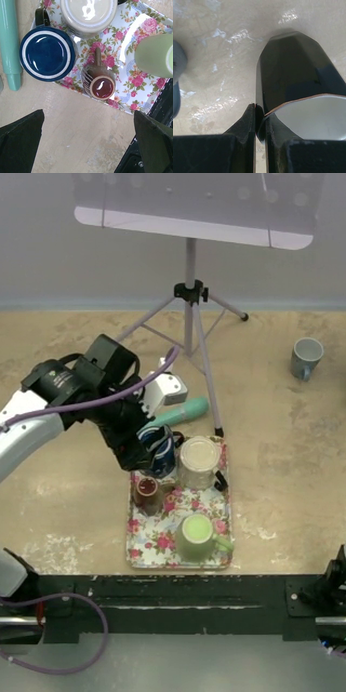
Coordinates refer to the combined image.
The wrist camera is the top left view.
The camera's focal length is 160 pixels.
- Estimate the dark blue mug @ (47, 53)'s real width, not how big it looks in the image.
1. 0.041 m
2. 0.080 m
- 2
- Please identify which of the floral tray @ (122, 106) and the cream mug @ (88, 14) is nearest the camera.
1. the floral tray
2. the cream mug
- 2
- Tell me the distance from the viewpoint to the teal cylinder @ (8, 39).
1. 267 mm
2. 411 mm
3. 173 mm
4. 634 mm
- 1
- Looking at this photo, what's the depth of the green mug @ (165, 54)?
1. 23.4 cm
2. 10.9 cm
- 1
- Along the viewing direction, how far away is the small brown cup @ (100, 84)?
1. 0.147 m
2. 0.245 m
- 2
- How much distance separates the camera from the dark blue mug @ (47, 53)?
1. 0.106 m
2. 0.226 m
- 2
